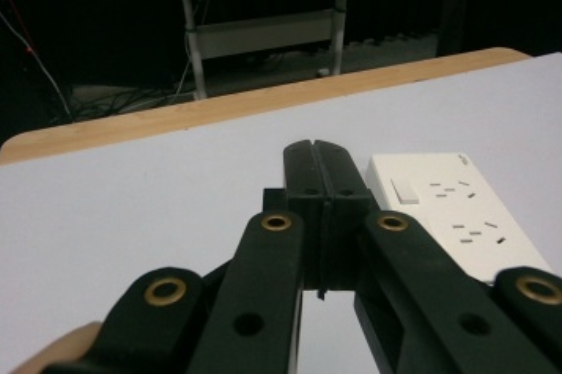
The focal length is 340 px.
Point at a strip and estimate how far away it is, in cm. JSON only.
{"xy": [458, 212], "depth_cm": 25.2}
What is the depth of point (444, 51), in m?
1.528
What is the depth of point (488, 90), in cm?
46.0
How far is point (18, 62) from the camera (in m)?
1.186
